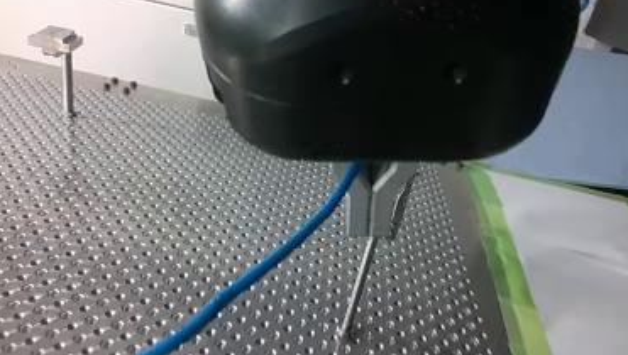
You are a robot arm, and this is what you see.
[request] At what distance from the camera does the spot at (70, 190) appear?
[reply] about 54.8cm
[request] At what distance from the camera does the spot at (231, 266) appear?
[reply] about 48.7cm
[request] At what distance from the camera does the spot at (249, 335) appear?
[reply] about 41.6cm
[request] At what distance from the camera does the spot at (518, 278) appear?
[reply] about 56.4cm
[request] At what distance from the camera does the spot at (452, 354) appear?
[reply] about 44.1cm
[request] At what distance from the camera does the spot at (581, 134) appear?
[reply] about 95.8cm
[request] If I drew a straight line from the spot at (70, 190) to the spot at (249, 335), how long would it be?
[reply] about 26.7cm
